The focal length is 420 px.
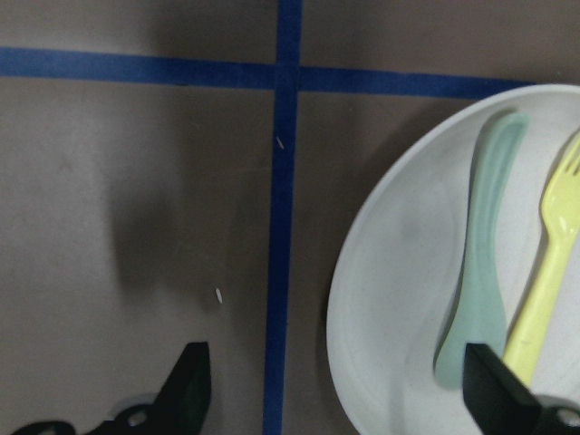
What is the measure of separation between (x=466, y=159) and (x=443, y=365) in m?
0.110

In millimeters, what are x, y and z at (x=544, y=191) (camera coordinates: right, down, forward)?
(123, -13, 210)

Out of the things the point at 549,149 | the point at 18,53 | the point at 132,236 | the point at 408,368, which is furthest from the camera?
the point at 408,368

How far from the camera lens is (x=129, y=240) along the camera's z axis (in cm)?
17.9

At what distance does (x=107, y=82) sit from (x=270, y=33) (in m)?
0.066

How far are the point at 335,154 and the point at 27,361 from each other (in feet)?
0.530

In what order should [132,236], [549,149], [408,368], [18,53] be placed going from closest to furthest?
[18,53] < [132,236] < [549,149] < [408,368]

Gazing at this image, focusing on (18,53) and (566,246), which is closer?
(18,53)

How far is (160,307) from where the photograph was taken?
0.625ft

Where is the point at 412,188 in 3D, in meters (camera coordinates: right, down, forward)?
(0.053, -0.013, 0.194)

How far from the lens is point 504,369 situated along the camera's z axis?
0.119 metres

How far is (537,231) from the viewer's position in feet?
0.713

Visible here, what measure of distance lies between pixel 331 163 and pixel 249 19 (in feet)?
0.224

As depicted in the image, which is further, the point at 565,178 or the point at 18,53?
the point at 565,178

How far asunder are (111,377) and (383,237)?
0.463 ft

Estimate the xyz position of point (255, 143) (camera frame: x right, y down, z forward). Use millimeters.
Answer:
(-18, -31, 181)

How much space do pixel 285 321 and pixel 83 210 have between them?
0.103 meters

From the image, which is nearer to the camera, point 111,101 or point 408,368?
point 111,101

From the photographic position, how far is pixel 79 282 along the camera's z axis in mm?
179

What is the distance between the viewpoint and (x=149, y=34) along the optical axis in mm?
160

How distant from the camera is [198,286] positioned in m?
0.192

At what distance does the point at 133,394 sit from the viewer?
19.9 cm

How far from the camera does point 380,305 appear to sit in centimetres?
20.9
